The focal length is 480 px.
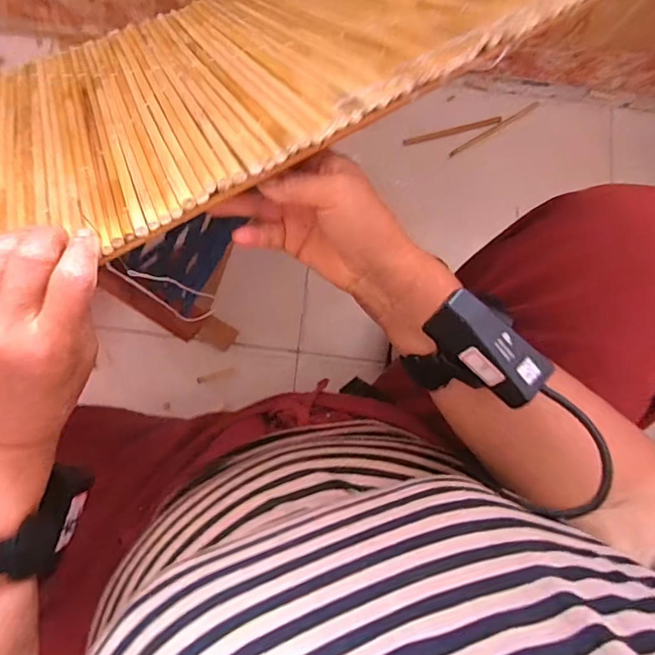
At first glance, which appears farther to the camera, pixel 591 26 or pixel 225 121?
pixel 591 26

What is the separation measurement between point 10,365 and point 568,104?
37.77 inches

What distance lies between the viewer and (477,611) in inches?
8.23

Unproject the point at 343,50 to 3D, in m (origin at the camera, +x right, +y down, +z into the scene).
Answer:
(0.012, -0.208, 0.348)

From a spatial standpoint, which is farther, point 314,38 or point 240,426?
point 240,426

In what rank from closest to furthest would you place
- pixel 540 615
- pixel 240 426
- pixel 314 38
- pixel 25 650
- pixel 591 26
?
pixel 540 615 → pixel 25 650 → pixel 314 38 → pixel 240 426 → pixel 591 26

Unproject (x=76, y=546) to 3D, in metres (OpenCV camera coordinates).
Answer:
(-0.207, 0.180, 0.392)

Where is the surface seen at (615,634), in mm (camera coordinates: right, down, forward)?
(104, 111, 191)

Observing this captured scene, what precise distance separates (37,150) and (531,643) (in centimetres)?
45.2

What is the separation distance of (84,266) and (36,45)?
80.2 centimetres

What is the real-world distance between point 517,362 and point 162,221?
0.219 metres

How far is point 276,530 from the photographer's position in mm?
300

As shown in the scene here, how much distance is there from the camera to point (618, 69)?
0.819 metres

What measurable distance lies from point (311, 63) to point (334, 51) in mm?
21

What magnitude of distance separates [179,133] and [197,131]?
15 millimetres

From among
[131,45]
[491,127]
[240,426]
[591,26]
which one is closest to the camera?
[240,426]

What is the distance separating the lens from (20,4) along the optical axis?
2.460 ft

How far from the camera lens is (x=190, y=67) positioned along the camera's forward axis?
0.411 m

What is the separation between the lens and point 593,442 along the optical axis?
10.59 inches

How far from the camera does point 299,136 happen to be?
28.5cm

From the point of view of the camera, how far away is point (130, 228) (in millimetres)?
276

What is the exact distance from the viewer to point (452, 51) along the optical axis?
0.296 m

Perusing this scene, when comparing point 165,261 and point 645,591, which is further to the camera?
point 165,261
